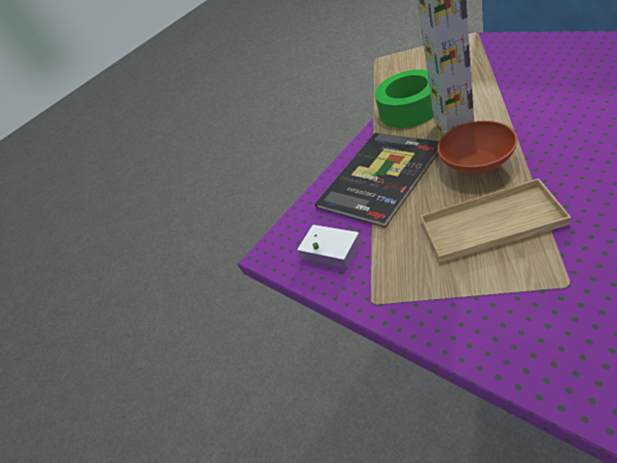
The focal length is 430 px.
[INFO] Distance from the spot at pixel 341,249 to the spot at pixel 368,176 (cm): 16.4
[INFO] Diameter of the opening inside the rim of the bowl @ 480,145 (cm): 10.3
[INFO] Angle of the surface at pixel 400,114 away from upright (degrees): 0
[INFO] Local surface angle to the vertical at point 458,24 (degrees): 0
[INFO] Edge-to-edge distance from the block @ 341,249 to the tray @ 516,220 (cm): 8.8
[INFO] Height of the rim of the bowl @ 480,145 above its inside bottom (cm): 3.4
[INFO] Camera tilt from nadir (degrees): 48
